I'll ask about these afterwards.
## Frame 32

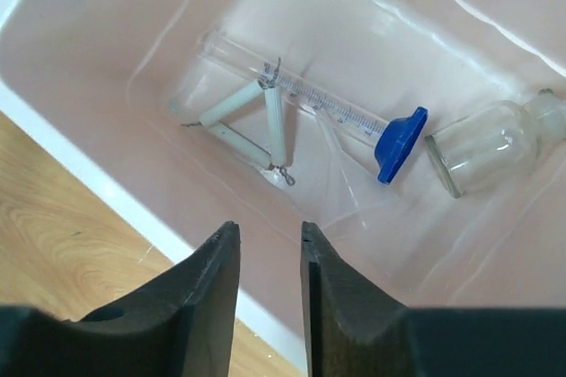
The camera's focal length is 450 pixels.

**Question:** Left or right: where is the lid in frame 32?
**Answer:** Right.

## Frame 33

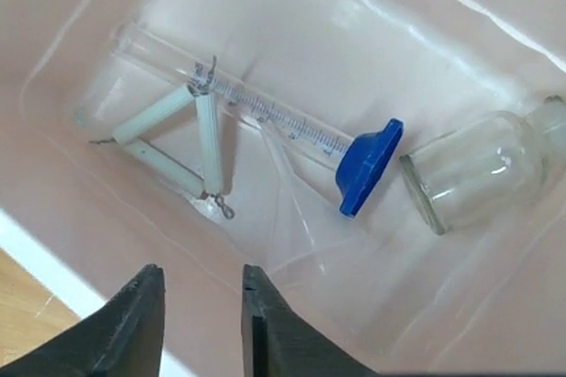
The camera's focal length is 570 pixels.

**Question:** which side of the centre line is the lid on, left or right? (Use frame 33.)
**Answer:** Right.

